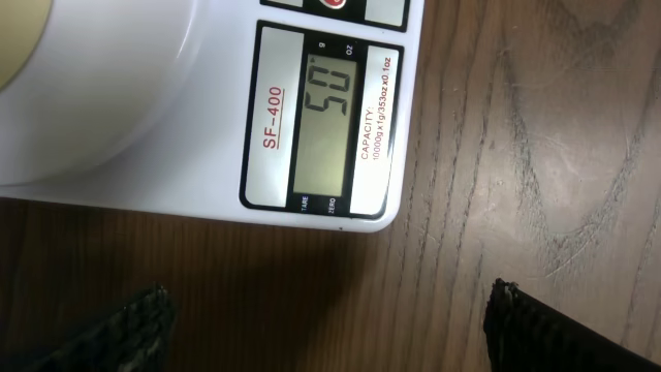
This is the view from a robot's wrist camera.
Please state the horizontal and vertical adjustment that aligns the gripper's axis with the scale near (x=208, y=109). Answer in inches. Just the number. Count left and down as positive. (1.7, -1.8)
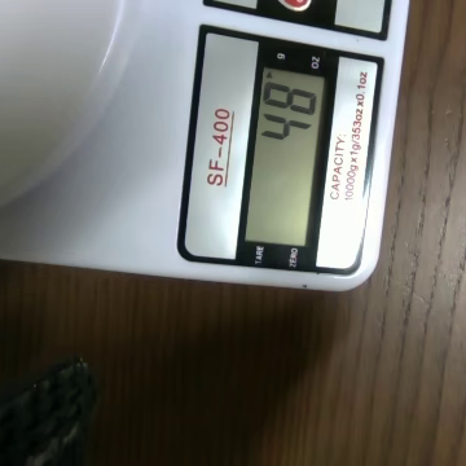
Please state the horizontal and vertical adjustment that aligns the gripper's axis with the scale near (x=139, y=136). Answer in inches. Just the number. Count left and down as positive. (1.7, -1.8)
